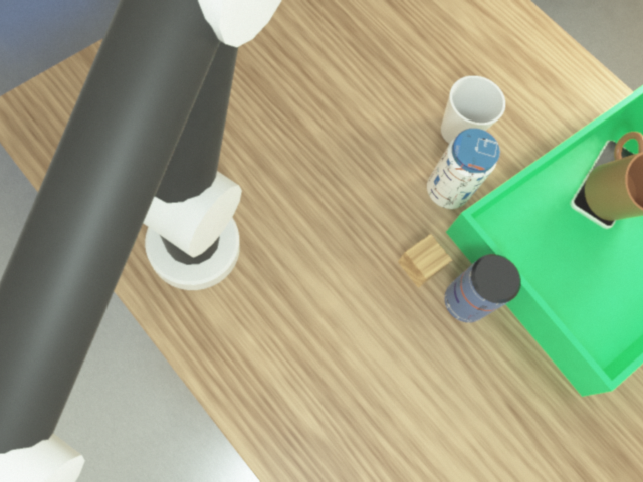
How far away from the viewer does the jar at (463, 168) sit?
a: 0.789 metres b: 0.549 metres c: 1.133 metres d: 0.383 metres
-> a
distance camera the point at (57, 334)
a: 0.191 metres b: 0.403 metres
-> b
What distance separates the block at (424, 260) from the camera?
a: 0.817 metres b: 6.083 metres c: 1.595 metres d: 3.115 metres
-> a
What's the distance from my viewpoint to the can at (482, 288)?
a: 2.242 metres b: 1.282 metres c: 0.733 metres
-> c
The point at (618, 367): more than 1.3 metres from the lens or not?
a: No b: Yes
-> a
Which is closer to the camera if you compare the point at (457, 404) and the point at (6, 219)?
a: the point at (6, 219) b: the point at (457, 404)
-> b
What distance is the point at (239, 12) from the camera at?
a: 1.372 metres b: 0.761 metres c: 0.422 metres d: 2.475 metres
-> c
